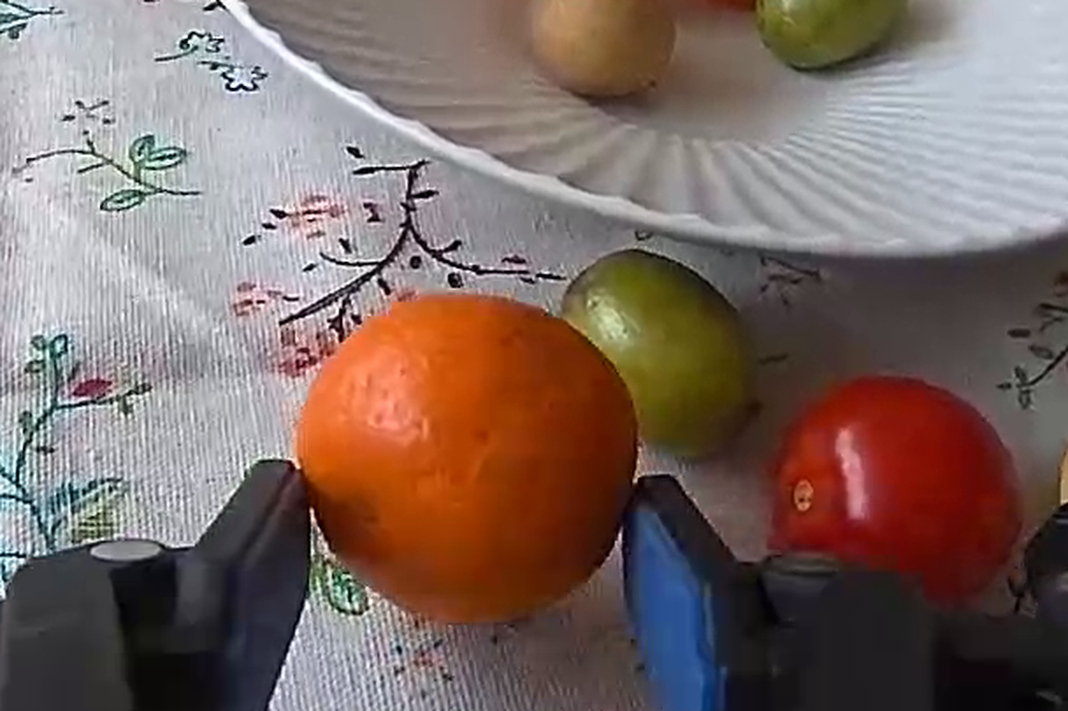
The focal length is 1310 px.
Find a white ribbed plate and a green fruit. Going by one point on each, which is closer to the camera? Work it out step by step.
White ribbed plate: at (1031, 118), depth ~ 23.8 cm
Green fruit: at (661, 346), depth ~ 19.4 cm
Depths: 19.4 < 23.8
Answer: green fruit
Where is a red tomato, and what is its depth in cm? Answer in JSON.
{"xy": [898, 488], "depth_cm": 16.9}
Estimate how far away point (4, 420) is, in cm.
19.1
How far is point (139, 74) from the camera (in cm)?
25.7
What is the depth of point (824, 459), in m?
0.174
